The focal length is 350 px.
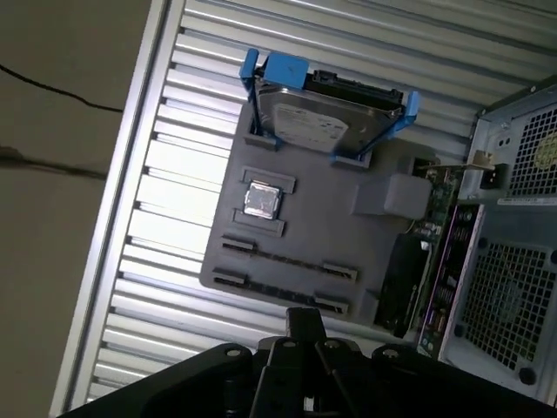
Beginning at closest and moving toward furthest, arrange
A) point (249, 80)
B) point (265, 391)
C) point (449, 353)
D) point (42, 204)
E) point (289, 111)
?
point (265, 391) → point (249, 80) → point (289, 111) → point (449, 353) → point (42, 204)

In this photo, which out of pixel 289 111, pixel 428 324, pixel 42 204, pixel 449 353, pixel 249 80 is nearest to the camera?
pixel 249 80

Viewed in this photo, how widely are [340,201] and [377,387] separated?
0.296 m

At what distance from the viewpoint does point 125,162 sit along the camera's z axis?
14.76 inches

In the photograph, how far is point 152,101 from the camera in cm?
37.4

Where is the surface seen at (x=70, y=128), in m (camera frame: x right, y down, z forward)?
(-0.720, -0.291, 1.172)

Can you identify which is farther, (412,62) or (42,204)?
(42,204)

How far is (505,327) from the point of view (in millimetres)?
255

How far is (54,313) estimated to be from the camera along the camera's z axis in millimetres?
1179

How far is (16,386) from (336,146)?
1.487 metres

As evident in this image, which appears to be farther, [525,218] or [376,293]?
[376,293]

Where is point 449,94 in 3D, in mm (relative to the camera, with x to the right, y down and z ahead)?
(189, -132, 379)

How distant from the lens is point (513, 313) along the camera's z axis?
0.251 metres

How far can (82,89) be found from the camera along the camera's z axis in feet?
3.870

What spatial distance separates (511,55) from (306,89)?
302 millimetres

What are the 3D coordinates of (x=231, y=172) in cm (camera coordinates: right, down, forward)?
(-5.0, -4.3, 36.7)

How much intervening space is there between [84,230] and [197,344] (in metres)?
0.976

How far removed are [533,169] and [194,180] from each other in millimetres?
322

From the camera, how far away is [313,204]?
0.370m

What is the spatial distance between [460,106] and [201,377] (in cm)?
39.8

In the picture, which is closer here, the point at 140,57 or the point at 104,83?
the point at 140,57

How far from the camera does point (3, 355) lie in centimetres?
120.8

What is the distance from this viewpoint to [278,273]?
14.54 inches
